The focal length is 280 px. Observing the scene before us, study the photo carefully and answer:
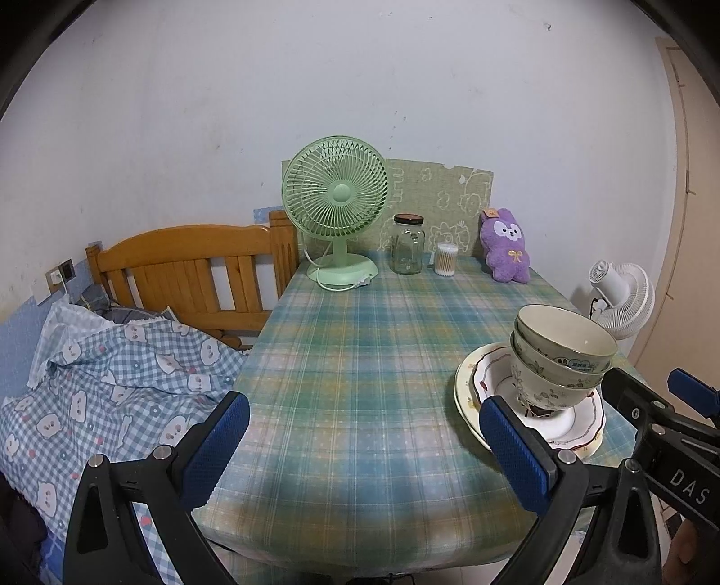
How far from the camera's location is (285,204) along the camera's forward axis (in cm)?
48.0

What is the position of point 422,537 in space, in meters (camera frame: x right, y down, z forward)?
(0.051, 0.193, 0.177)

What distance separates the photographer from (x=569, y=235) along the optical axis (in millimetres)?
723

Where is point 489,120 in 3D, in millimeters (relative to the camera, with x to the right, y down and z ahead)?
(353, -539, 572)

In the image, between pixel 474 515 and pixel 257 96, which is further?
pixel 257 96

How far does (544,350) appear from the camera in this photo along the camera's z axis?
0.688 feet

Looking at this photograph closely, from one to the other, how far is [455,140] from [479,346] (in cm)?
56.1

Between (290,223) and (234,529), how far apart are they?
26.97 inches

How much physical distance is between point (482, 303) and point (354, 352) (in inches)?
12.29

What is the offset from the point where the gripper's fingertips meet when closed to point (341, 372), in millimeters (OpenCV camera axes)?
(-29, 45, 239)

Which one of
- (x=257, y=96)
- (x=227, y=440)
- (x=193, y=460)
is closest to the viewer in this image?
(x=193, y=460)

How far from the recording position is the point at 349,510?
0.20m

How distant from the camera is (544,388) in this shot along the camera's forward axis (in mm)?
215

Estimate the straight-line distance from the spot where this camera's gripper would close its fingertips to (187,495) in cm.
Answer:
9.3

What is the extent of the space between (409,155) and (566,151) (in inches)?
21.11

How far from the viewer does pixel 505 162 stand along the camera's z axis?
2.071 feet

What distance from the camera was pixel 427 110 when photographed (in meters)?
0.57

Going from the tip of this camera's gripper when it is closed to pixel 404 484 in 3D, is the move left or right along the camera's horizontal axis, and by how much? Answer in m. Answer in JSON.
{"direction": "right", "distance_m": 0.040}

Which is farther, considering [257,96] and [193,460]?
[257,96]

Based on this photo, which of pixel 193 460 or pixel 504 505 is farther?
pixel 504 505

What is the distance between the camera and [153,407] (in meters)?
0.47

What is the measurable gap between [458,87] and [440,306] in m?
0.61

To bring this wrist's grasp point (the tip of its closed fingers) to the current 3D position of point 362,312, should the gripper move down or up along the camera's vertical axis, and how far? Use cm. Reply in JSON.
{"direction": "up", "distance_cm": 3.8}

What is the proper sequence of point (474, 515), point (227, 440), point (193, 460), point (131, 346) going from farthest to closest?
1. point (131, 346)
2. point (474, 515)
3. point (227, 440)
4. point (193, 460)

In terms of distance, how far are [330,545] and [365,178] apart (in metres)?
0.54

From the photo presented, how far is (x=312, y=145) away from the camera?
1.402 ft

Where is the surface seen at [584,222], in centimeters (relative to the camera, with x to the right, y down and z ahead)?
(77.2, -31.7, 69.5)
